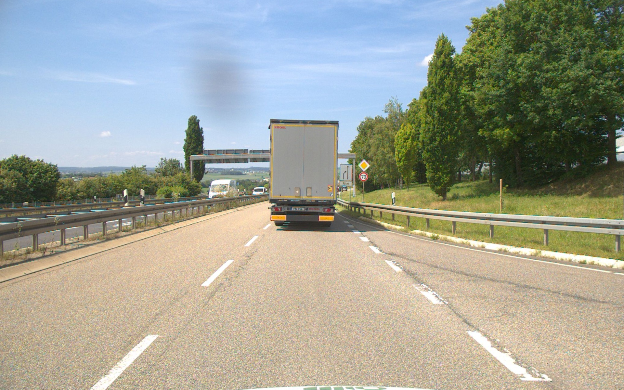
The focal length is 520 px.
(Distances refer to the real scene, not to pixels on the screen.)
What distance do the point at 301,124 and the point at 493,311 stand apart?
12.9 meters

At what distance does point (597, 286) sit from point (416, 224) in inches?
545

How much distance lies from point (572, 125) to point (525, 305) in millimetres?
20283

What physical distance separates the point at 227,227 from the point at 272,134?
450cm

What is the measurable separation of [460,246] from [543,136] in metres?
16.9

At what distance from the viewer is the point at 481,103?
31.5 m

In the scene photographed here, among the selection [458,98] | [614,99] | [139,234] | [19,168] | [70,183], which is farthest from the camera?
[70,183]

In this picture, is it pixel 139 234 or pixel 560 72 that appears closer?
pixel 139 234

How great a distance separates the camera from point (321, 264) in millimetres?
11092

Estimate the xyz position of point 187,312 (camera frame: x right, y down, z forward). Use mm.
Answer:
(-1650, 1459, 6660)

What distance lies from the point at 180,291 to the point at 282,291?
154 cm

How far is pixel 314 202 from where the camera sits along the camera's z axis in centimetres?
1905

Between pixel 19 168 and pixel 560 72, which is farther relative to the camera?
pixel 19 168

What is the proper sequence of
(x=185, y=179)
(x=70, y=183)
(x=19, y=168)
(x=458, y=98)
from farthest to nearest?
(x=185, y=179)
(x=70, y=183)
(x=19, y=168)
(x=458, y=98)

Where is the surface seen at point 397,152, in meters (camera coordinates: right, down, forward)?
(8.12, -3.75, 53.10)

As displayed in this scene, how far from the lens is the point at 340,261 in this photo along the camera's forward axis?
11.6 m

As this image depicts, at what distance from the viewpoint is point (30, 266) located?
9.66m

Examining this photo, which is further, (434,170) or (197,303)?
(434,170)

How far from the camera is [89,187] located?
65014 mm

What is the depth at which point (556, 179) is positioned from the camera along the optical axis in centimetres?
3314

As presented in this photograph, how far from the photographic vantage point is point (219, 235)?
1772cm

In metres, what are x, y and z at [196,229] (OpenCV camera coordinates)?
(-4.53, 1.37, 19.77)

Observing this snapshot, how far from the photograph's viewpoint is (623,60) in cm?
2369
